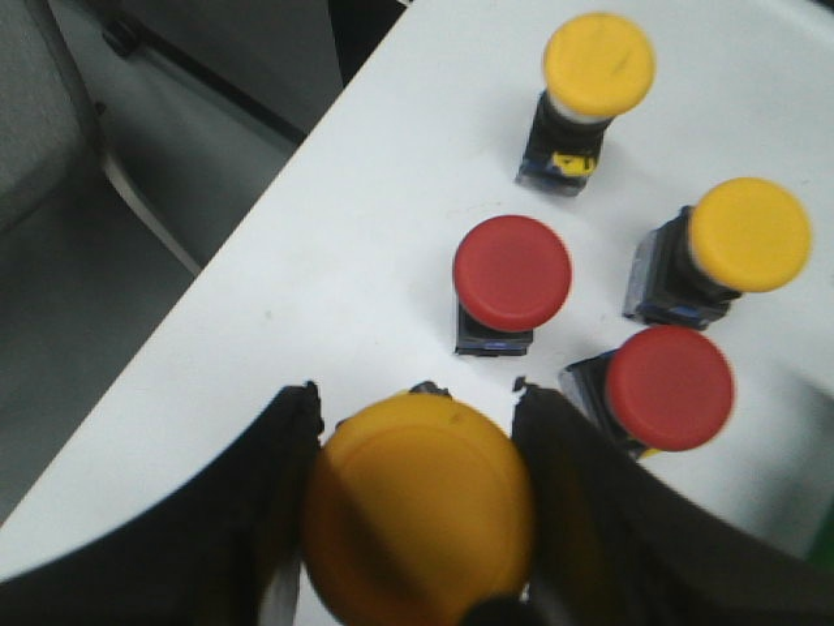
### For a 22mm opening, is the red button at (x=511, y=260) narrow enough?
No.

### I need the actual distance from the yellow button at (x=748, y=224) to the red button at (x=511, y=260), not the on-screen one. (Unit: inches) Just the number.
3.0

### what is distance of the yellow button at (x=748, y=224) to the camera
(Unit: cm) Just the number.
20.6

